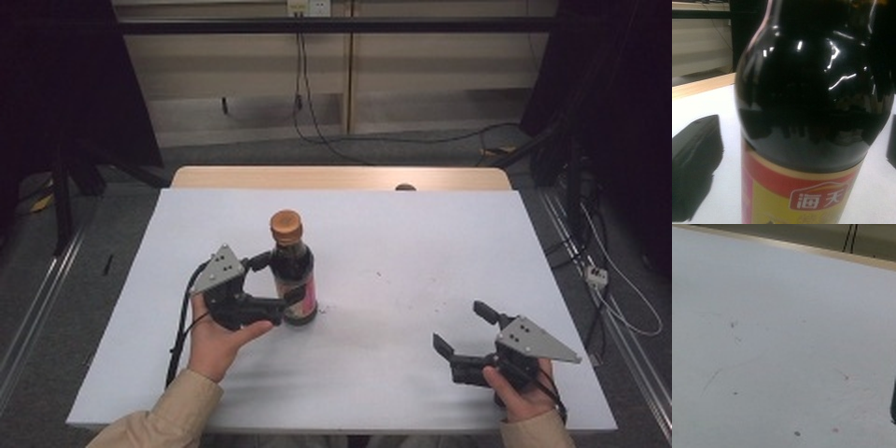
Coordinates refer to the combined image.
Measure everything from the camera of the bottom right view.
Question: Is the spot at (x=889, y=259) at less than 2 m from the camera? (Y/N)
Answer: Y

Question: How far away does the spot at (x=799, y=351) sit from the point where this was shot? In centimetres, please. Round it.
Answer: ~26 cm

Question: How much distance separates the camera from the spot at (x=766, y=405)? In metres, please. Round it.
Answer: ~0.20 m

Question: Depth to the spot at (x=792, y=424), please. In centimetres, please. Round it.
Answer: ~19 cm

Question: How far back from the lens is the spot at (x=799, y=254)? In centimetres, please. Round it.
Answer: ~46 cm

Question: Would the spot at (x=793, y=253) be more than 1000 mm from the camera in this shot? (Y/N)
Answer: N

